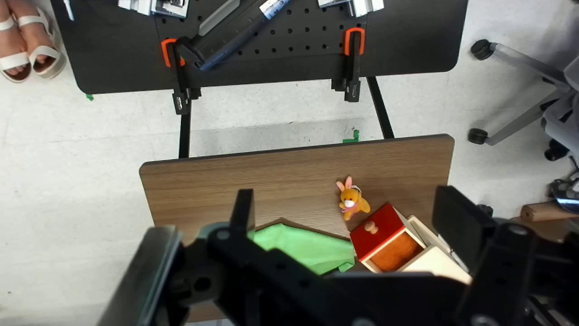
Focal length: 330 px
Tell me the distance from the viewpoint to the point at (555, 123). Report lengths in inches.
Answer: roughly 44.1 in
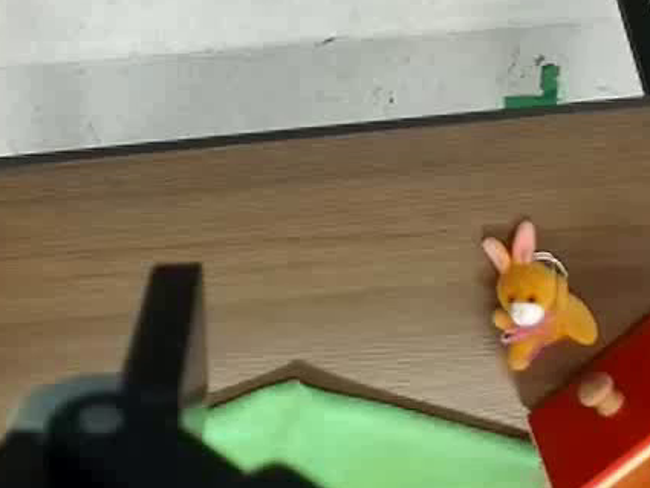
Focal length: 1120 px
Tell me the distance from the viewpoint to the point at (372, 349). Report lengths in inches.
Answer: roughly 28.7 in
